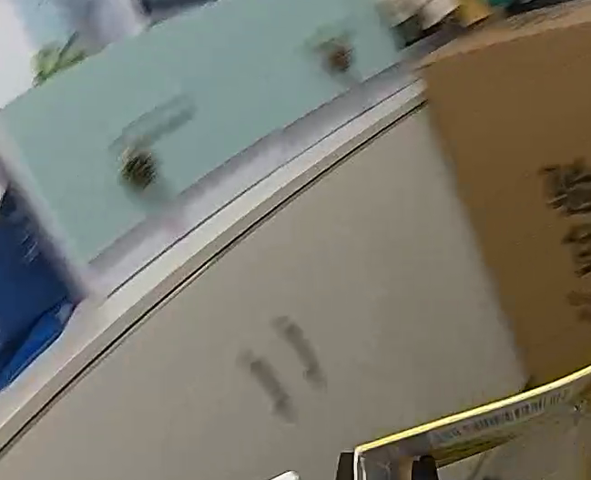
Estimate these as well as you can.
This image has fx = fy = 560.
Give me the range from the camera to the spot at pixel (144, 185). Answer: About 739 mm.
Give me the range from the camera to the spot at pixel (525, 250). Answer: About 975 mm.
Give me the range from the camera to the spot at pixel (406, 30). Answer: About 1076 mm.
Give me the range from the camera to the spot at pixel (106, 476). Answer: About 584 mm.
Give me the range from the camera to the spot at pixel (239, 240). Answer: About 730 mm.
